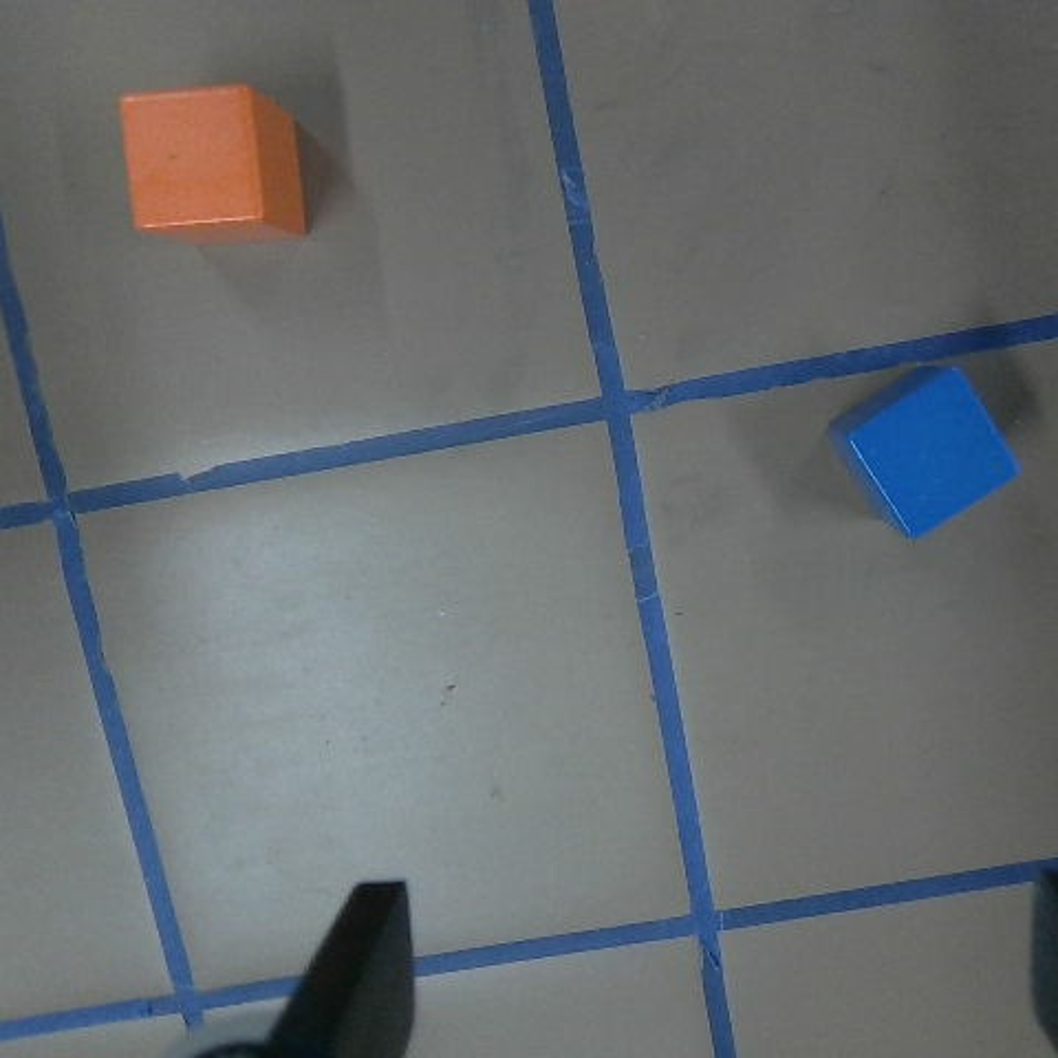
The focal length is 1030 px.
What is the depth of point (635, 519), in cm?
44.3
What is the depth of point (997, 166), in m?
0.418
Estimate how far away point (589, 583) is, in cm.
44.7
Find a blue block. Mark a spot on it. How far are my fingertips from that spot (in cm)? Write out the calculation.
Where the fingertips would meet: pixel (714, 898), depth ≈ 16.0 cm
Blue block: pixel (926, 450), depth ≈ 38.6 cm
Ahead = object depth − fingertip depth = 38.6 − 16.0 = 22.6 cm
Right of the fingertips ≈ 9.6 cm
Down from the fingertips ≈ -8.7 cm
Straight-line distance = √(ahead² + right² + down²) = √(22.6² + 9.6² + (-8.7)²) = 26.1 cm
